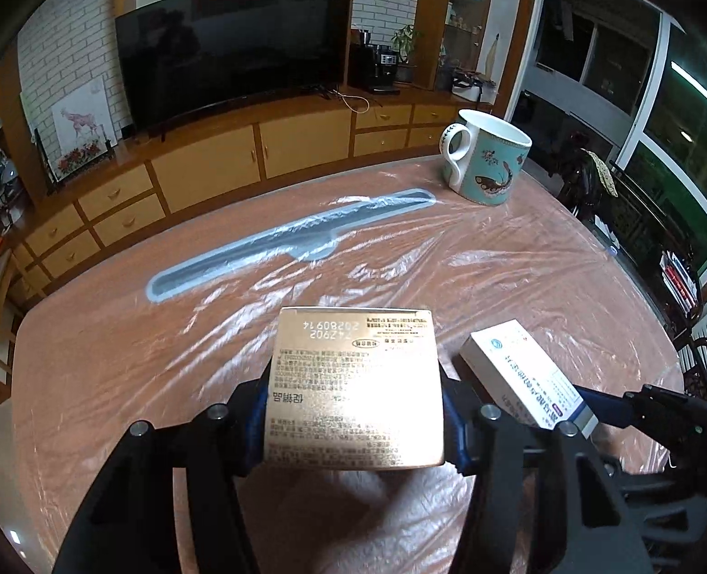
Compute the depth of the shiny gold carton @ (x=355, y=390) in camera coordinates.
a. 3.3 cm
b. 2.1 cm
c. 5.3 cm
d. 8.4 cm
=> d.
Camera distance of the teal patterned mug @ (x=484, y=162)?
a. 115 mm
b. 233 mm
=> b.
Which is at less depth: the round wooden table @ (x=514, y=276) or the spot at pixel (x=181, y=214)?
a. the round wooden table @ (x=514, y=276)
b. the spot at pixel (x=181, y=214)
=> a.
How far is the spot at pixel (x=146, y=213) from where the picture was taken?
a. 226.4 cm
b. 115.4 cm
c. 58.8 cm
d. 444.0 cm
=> b.
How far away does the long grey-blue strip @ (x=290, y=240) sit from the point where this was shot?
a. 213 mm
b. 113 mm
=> a.
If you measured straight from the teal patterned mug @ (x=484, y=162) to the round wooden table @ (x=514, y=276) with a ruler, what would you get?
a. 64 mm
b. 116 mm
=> b.
